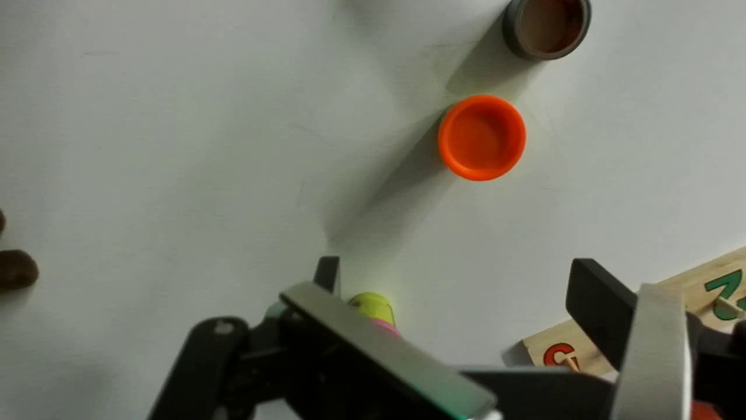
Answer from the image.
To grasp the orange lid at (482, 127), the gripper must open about 5.1 centimeters.
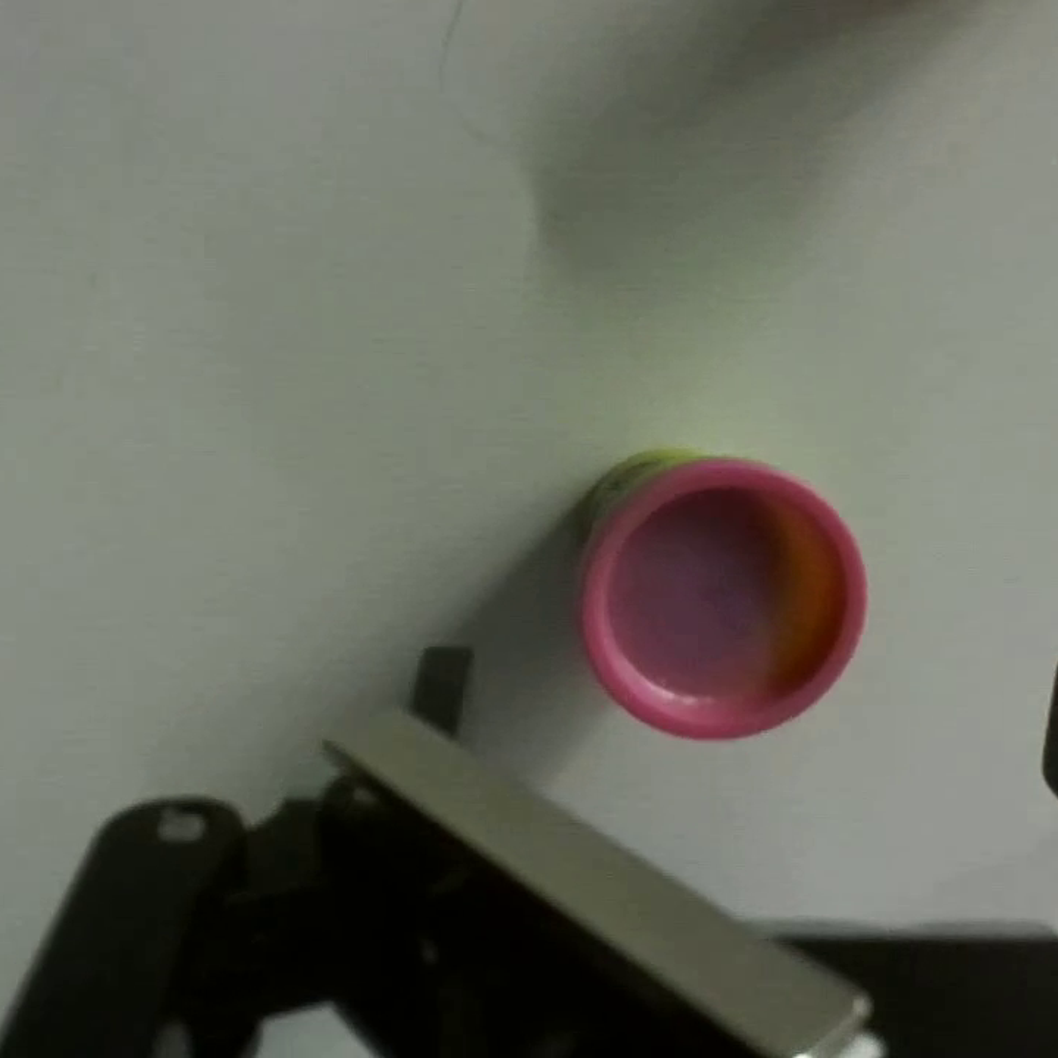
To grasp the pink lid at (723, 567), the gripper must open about 4.8 centimeters.
